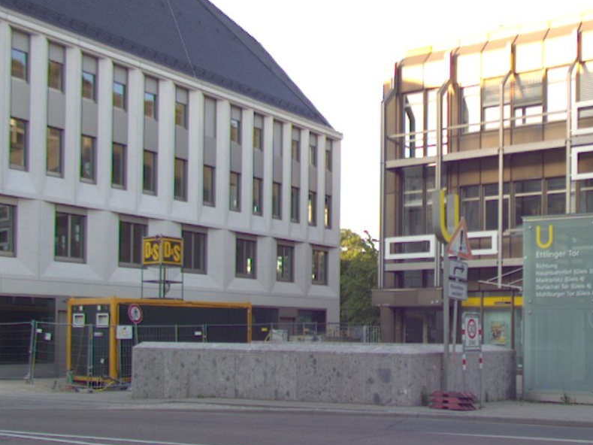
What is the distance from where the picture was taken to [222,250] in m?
37.0

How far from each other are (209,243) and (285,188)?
6.24 meters

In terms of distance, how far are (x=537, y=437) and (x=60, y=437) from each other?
6698mm

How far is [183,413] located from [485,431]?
6234mm

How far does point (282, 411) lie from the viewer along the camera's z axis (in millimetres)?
14483

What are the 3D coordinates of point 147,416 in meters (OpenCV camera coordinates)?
(-2.72, 3.49, 13.99)

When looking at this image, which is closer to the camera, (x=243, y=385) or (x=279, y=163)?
(x=243, y=385)

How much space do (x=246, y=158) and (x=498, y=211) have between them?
1314 cm

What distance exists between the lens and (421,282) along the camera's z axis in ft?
108

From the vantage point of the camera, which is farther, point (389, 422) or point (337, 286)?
point (337, 286)

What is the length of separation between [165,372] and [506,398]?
320 inches

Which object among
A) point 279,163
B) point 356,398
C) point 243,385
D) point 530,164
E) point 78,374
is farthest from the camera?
point 279,163

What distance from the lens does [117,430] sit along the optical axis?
37.7ft

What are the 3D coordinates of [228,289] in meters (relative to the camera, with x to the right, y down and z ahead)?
(-3.23, 3.23, 37.00)

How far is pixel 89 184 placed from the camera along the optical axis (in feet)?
106

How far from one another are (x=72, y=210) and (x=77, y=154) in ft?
7.12

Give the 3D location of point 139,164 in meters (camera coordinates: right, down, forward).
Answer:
(-6.64, -2.33, 33.84)

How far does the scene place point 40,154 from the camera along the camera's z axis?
30.4 metres

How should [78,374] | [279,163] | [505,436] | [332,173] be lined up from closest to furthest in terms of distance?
[505,436] < [78,374] < [279,163] < [332,173]

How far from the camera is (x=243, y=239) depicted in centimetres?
3832

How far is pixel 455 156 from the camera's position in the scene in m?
28.2

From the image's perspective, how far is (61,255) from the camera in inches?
1429

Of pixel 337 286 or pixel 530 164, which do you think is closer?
pixel 530 164
